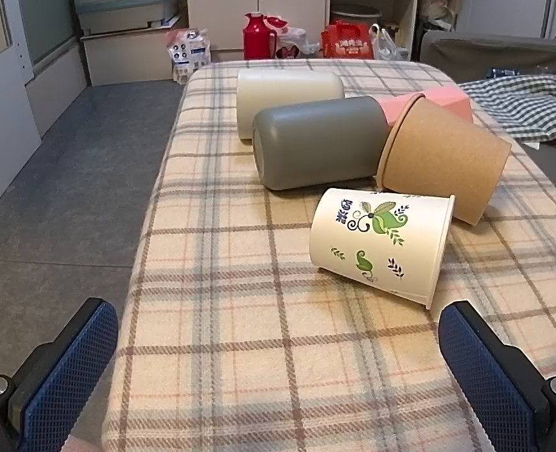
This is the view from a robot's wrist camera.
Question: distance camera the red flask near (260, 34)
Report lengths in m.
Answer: roughly 1.525 metres

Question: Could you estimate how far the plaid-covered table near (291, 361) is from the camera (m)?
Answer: roughly 0.218 metres

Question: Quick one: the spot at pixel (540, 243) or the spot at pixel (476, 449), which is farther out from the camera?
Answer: the spot at pixel (540, 243)

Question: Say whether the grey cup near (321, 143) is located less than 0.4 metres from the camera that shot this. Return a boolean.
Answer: true

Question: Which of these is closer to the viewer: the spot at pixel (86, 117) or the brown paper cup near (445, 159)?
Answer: the brown paper cup near (445, 159)

